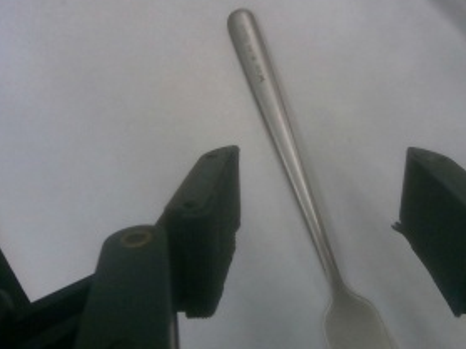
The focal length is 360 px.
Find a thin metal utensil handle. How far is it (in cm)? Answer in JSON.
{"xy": [246, 35], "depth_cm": 16.7}
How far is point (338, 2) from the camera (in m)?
0.16
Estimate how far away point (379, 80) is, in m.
0.16
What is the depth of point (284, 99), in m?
0.16
